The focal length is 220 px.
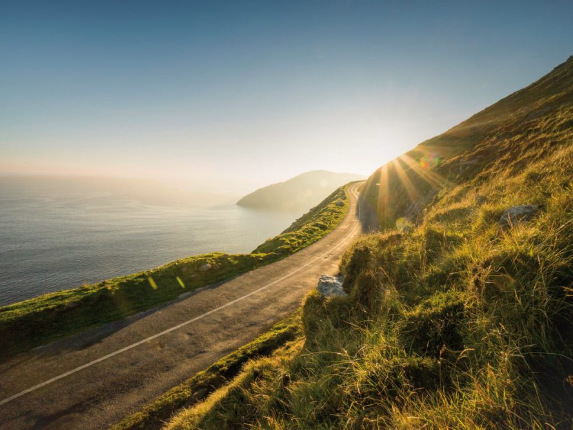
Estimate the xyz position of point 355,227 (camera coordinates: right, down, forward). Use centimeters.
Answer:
(949, 184, 3093)

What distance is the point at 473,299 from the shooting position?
12.2 ft

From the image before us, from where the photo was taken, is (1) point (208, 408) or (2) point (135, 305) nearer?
(1) point (208, 408)

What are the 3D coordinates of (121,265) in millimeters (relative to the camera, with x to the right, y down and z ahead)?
(-32704, 10125, 42119)

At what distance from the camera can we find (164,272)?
50.4 feet

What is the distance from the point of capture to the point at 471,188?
15.3m

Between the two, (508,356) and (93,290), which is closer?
(508,356)

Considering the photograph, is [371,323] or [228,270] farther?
[228,270]

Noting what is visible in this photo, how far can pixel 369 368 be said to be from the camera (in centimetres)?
344

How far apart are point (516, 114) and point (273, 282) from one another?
37541 mm

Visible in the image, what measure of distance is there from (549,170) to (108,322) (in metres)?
18.5

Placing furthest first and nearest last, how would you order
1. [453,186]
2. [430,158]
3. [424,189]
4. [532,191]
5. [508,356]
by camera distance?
[430,158], [424,189], [453,186], [532,191], [508,356]

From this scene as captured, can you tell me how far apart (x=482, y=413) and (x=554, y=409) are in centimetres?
59

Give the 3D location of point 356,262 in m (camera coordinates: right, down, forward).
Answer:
(2.60, 1.80, 8.30)

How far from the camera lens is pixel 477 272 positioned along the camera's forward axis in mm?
3936

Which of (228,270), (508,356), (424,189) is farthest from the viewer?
(424,189)

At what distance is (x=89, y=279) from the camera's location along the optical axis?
3435cm

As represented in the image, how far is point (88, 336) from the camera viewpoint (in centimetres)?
980

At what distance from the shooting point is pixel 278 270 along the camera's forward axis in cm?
1726

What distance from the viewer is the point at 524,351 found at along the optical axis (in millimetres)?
2703

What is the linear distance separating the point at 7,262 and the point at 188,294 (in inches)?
2109

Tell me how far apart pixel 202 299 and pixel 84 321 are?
18.5ft

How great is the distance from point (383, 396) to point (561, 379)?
188 cm
